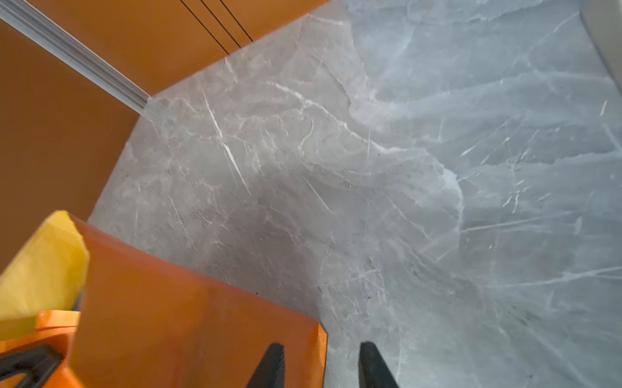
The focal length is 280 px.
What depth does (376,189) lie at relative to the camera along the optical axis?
26.3 centimetres

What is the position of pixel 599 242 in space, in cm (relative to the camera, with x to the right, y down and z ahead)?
(17.3, 2.7, 16.2)

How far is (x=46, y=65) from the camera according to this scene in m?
0.652

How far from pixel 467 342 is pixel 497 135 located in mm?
149

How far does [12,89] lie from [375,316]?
0.815 m

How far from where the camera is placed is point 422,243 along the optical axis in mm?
219

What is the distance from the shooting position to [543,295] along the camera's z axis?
0.544 ft

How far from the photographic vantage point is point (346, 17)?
41.7cm

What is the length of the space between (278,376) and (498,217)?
18.6 cm

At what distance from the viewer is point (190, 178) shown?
463 mm

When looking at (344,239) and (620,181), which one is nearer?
(620,181)

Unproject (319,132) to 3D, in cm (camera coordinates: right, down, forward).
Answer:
(1.1, -6.9, 34.1)

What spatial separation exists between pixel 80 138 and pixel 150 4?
0.339m

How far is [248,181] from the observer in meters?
0.377

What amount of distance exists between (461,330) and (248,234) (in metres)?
0.232

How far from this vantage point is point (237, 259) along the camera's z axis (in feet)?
1.068

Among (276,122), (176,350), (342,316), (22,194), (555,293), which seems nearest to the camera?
(176,350)

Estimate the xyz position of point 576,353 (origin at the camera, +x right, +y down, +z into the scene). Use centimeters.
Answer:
(14.6, 8.2, 14.8)

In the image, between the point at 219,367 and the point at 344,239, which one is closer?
the point at 219,367

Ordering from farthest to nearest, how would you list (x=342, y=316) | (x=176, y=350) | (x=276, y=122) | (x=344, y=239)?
1. (x=276, y=122)
2. (x=344, y=239)
3. (x=342, y=316)
4. (x=176, y=350)

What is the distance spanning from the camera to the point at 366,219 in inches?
10.07

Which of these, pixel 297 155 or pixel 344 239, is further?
pixel 297 155

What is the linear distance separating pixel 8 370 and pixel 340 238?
22.7cm
